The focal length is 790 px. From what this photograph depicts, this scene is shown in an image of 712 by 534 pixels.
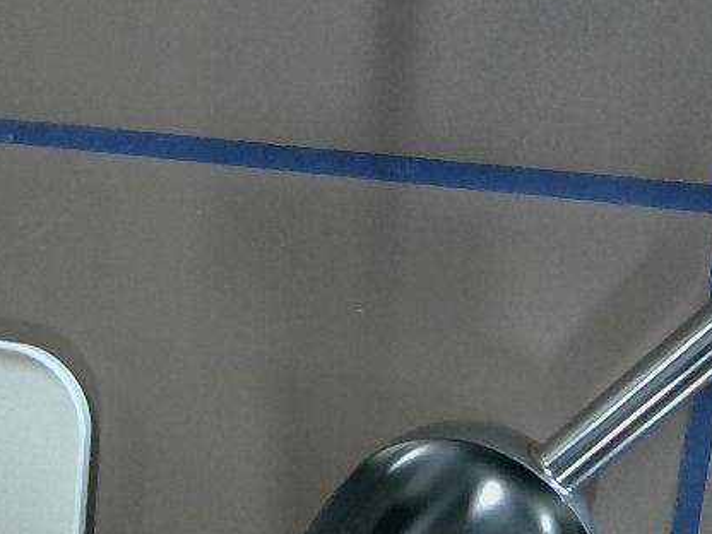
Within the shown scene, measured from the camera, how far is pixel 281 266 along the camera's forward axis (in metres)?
0.313

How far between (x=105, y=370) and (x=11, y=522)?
7.8 centimetres

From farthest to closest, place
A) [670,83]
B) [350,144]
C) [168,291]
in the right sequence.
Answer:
[168,291] → [350,144] → [670,83]

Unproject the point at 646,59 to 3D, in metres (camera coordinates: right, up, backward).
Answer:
(0.103, 0.074, -0.277)

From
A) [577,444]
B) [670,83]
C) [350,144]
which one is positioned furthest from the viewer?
[350,144]

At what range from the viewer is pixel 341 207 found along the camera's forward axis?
30.6 centimetres

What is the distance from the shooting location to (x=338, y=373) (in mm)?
311

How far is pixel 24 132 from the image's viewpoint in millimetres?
333

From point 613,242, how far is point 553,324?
37 millimetres

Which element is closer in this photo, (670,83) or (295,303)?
(670,83)

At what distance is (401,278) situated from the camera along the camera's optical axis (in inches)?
11.93

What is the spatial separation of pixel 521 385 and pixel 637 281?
0.190 feet

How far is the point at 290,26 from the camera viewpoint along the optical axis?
0.305 meters

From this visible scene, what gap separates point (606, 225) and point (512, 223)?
34 mm

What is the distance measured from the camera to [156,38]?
318 mm

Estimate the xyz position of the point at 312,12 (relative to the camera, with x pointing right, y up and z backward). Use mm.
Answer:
(-16, 96, -303)

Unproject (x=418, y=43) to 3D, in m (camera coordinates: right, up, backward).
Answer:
(0.023, 0.083, -0.295)

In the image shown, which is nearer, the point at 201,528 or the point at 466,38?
the point at 466,38

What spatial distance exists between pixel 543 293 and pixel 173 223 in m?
0.148

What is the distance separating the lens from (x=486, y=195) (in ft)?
0.963

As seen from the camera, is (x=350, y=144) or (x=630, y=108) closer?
(x=630, y=108)

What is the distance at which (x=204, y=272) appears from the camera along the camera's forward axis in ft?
1.052

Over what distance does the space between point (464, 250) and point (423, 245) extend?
16mm
